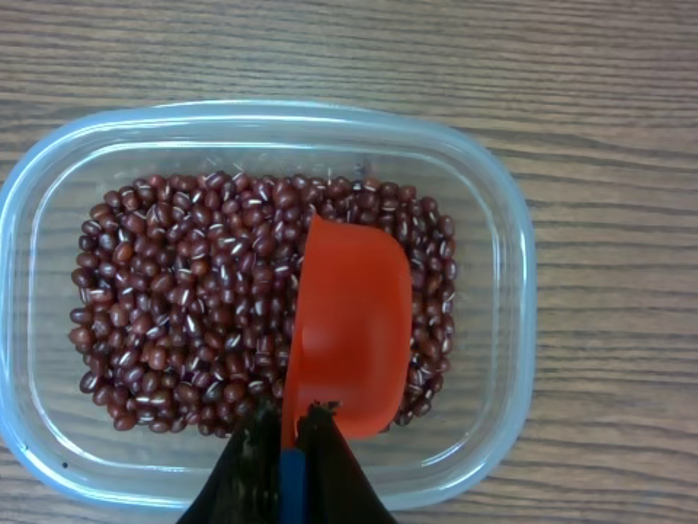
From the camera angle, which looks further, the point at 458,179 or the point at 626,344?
the point at 626,344

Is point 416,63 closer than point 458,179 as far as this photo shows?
No

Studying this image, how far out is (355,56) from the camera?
212 millimetres

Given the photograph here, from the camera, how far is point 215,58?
20.3 centimetres

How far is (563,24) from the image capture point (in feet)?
0.742

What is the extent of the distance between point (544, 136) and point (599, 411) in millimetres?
128

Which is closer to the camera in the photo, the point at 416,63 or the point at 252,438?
the point at 252,438

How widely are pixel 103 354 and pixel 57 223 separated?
0.046m

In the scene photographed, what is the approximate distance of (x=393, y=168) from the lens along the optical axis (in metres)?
0.165

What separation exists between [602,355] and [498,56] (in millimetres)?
145

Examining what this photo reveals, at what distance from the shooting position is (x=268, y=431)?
0.257ft

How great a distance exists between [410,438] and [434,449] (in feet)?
0.039

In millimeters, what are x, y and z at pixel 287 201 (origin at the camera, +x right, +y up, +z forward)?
(-22, 21, 163)

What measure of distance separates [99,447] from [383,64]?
0.688 feet

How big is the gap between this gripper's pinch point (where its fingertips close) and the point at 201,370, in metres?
0.073

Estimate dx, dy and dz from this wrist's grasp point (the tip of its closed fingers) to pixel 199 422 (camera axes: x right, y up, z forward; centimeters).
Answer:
(-4.1, -2.0, 6.2)

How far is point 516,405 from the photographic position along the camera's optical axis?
0.144 meters

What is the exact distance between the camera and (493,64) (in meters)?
0.221

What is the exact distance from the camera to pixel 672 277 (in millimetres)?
233

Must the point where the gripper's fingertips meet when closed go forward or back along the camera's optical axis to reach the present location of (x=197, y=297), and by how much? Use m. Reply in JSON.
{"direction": "forward", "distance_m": 0.062}

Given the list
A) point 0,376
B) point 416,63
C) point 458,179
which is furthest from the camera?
point 416,63

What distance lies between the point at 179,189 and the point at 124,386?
0.070m

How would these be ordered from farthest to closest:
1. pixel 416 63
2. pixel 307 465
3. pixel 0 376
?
pixel 416 63 > pixel 0 376 > pixel 307 465

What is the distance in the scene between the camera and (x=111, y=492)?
0.414ft

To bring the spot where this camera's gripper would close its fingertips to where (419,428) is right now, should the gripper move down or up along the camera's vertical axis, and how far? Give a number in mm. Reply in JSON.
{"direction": "down", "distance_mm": 40}

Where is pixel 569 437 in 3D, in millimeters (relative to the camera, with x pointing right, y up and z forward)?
(99, -80, 225)

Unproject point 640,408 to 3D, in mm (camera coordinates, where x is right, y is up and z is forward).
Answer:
(133, -67, 230)
